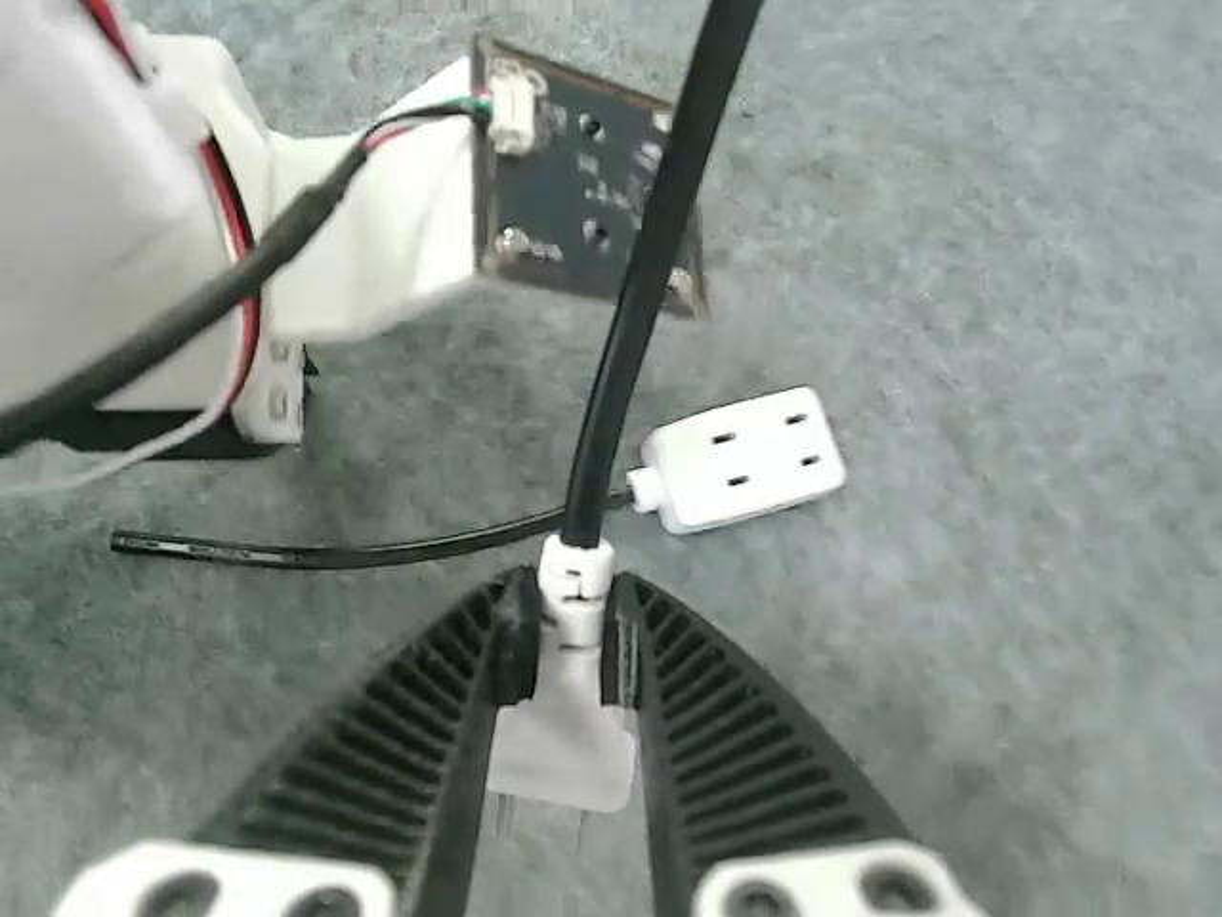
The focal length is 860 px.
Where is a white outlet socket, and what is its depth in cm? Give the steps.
Location: (743, 461)
Opposite edges: (632, 491), (832, 436)
Size in the image = √((832 - 632)² + (491 - 436)²) = 207 px
Physical size ≈ 5.7 cm
Distance = focal length × physical size / size in the image = 860 × 5.7 / 207 = 23.7 cm
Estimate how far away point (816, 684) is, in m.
0.231
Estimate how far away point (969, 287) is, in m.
0.275
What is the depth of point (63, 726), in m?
0.198
